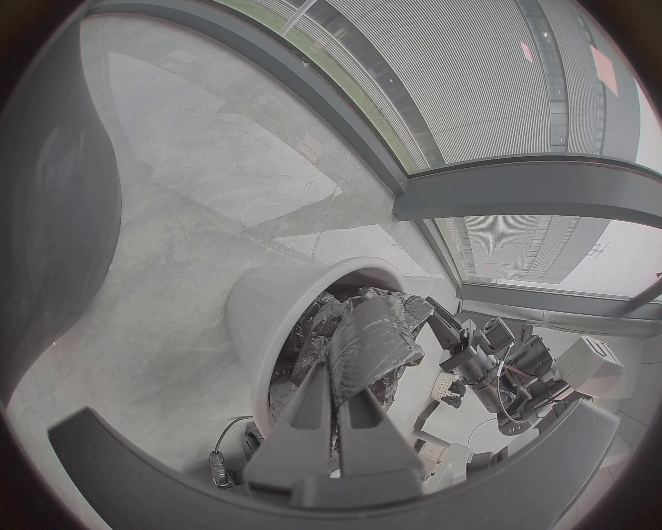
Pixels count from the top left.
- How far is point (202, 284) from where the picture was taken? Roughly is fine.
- 26 centimetres
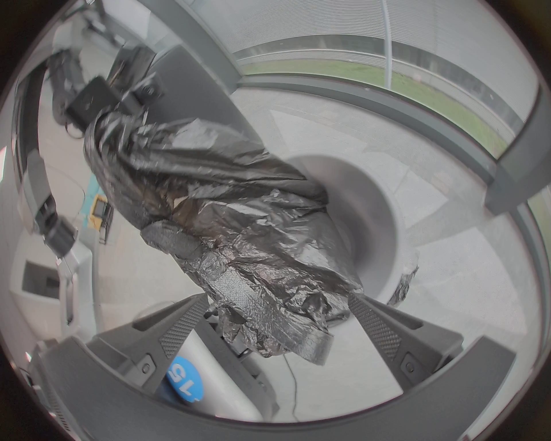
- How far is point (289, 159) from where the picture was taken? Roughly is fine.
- 20 centimetres
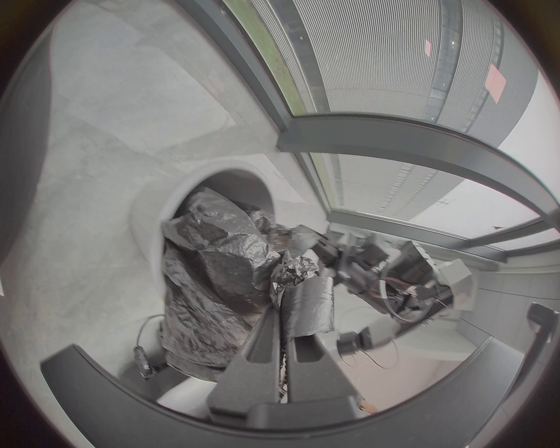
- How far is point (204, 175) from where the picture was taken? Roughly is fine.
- 13 centimetres
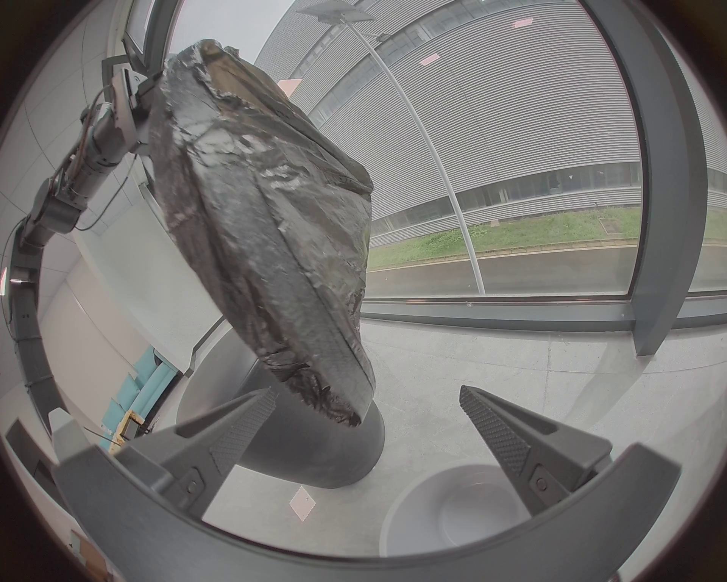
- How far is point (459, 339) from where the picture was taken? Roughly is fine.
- 60 centimetres
